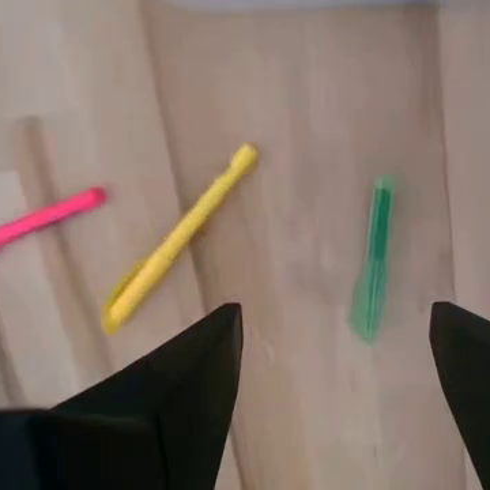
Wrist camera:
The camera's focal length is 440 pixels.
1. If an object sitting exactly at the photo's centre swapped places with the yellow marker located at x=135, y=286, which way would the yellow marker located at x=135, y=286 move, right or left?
right
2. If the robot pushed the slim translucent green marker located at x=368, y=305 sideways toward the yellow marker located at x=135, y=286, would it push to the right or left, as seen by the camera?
left
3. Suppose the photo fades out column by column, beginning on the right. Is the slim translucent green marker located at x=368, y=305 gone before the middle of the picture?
yes
